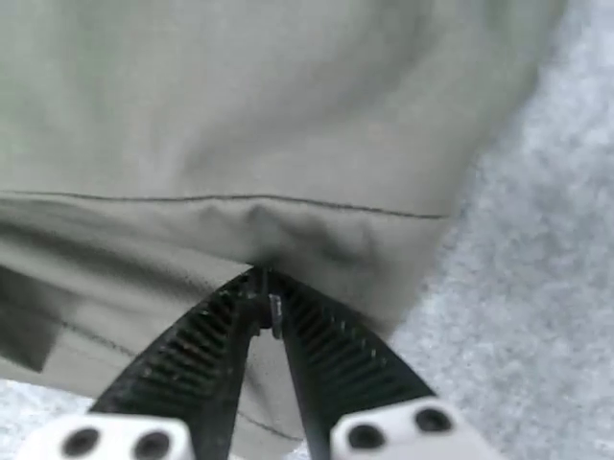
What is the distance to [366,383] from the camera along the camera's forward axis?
88mm

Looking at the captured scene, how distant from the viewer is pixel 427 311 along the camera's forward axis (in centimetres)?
11.6

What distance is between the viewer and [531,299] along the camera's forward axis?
11.0 centimetres

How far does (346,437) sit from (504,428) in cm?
8.8

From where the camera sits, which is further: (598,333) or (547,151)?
(598,333)

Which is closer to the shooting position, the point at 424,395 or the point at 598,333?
the point at 424,395

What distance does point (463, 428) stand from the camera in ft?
0.243

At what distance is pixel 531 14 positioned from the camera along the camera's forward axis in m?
0.079

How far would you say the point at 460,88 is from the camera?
89mm

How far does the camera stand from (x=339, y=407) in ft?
0.274

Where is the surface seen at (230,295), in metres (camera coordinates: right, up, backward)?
(-0.018, -0.018, -0.112)

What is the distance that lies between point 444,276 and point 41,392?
139mm

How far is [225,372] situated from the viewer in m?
0.092

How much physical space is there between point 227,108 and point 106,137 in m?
0.031

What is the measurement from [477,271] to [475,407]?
52 mm

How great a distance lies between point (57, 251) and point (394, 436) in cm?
9.7

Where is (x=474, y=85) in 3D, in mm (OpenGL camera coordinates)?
(35, 28, -88)

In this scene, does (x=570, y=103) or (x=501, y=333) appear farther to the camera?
(x=501, y=333)

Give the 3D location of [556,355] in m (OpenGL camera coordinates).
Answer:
(0.069, -0.035, -0.118)

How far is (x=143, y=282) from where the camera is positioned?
0.395 feet

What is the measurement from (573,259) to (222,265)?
8.7cm
